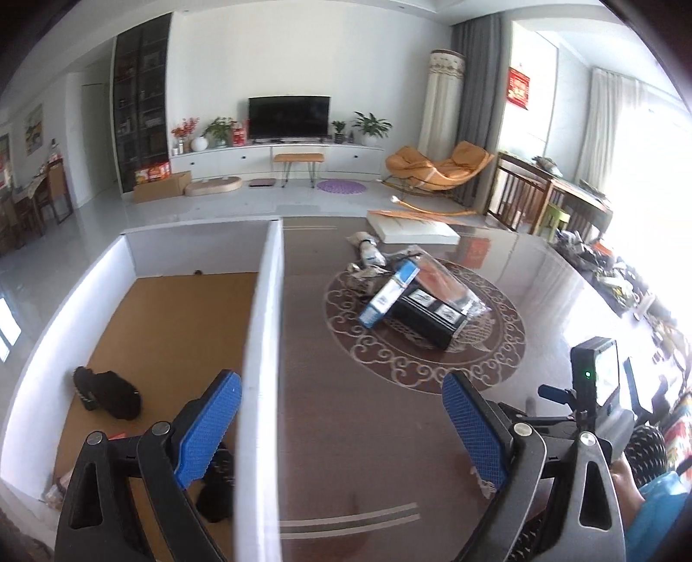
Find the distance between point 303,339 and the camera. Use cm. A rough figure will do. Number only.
36
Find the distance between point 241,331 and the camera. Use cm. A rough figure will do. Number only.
36
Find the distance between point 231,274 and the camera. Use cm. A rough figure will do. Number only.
45
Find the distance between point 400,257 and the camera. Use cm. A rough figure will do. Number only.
49
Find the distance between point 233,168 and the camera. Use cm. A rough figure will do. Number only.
248
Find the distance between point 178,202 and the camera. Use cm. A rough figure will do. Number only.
217
